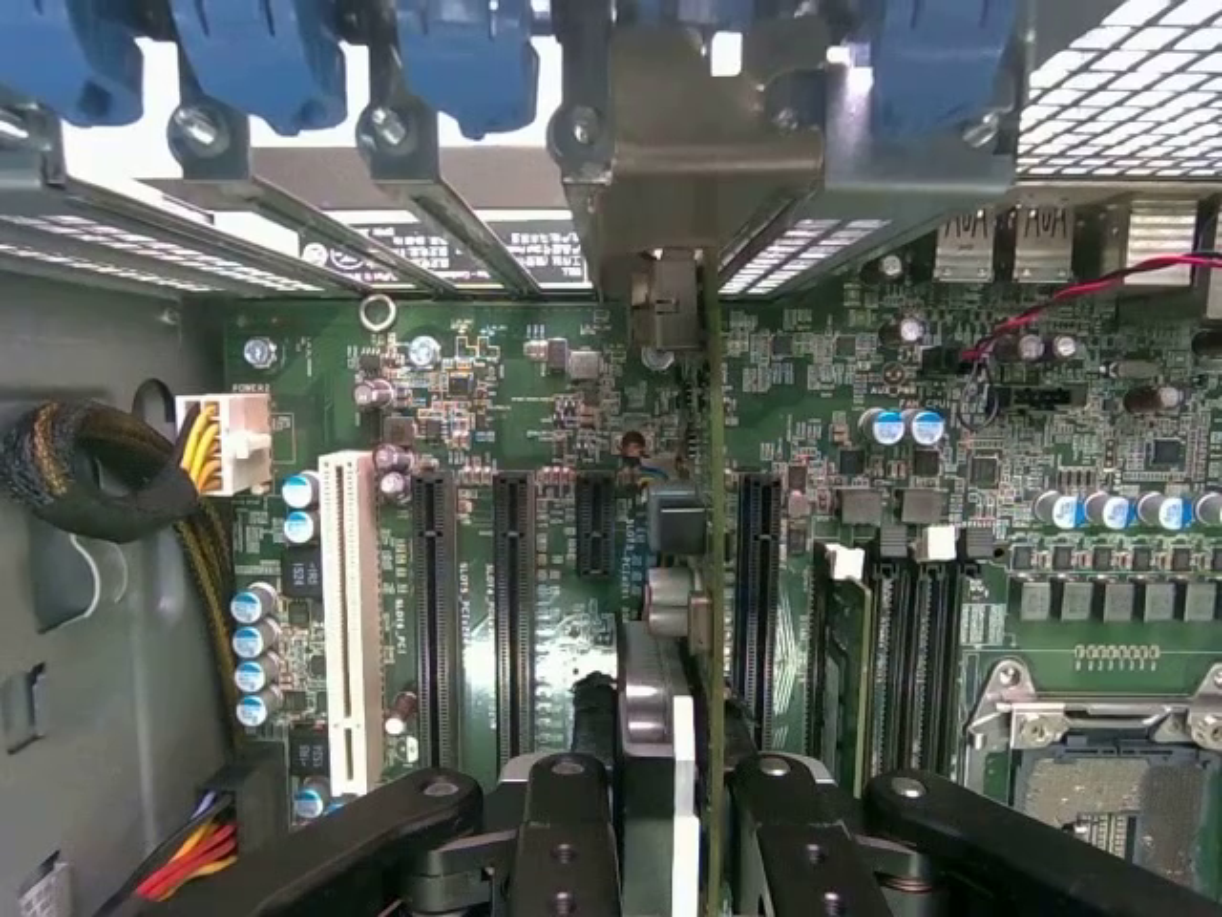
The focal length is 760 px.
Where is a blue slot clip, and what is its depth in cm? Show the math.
Pixel: (270, 60)
Opposite edges: (191, 67), (344, 67)
Apparent span = 344 - 191 = 153 px
Physical span ~ 1.3 cm
Distance = focal length * physical span / apparent span = 760 * 1.3 / 153 = 6.5 cm
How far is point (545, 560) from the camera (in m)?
0.192
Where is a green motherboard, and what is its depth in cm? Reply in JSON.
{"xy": [495, 419], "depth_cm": 18.9}
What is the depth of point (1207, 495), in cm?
18.8
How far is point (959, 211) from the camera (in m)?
0.088
